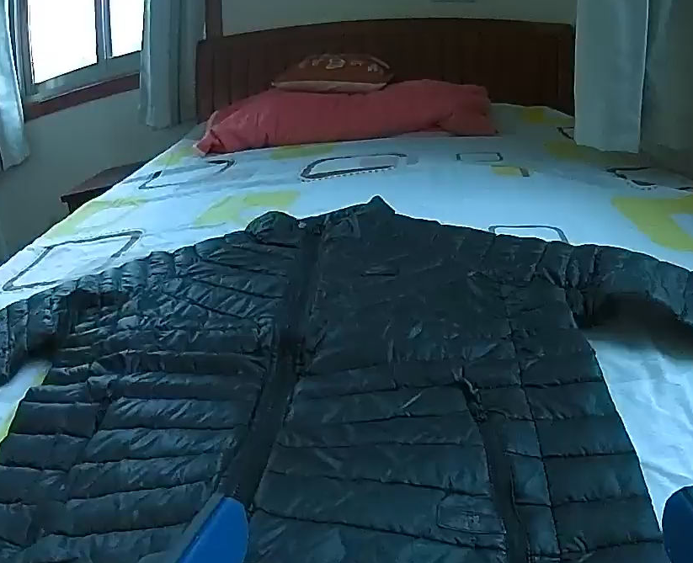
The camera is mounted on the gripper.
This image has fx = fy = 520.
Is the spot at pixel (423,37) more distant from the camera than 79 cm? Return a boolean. True
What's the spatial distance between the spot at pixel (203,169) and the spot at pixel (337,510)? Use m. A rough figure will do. 1.15 m
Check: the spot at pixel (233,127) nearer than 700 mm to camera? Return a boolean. False
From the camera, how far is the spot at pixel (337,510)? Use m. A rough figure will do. 0.25 m
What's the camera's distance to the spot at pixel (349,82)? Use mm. 1502 mm
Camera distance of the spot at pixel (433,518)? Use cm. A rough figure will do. 24 cm
